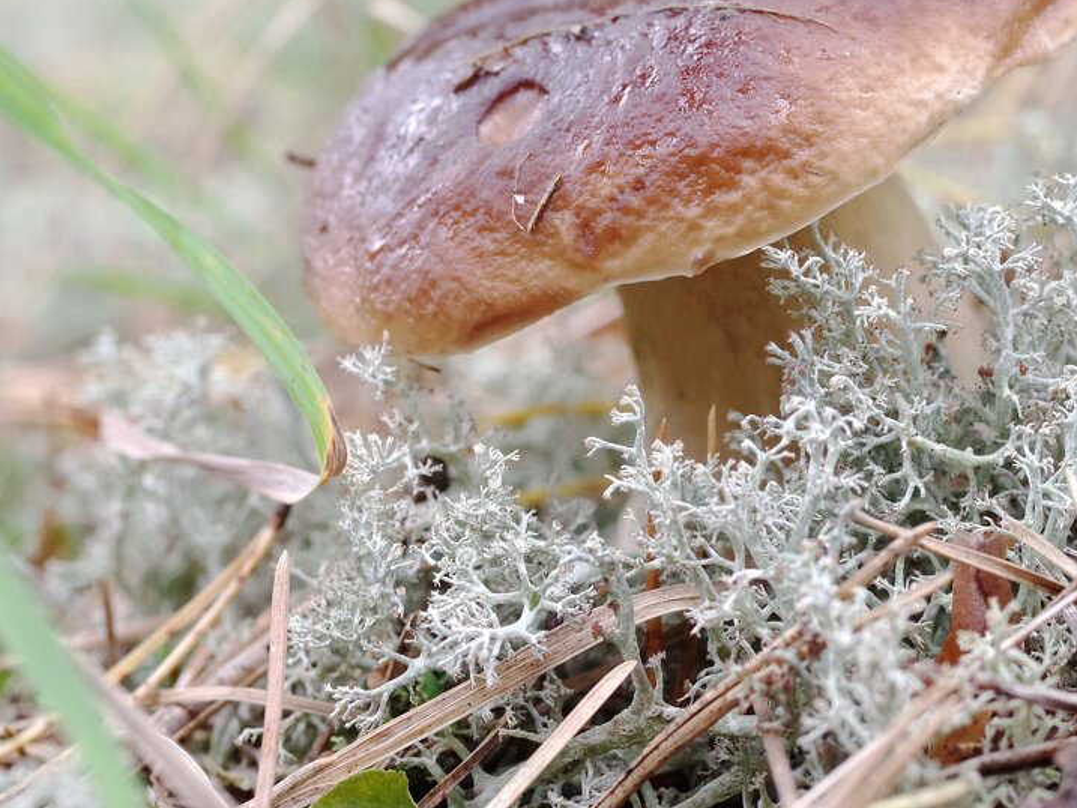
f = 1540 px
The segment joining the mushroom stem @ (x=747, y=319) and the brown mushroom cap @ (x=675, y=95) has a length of 0.04 metres.
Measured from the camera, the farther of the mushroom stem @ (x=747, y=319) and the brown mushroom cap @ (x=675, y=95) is the mushroom stem.
